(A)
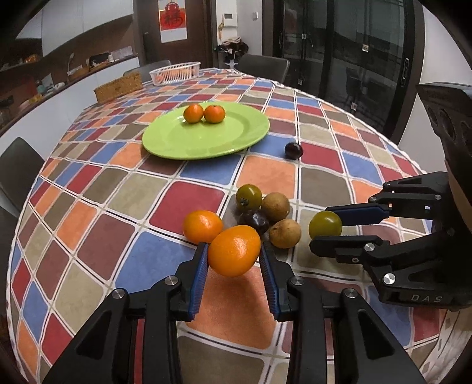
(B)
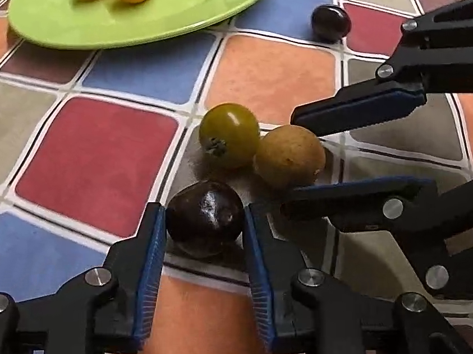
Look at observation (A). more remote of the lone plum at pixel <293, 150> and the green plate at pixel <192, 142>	green plate
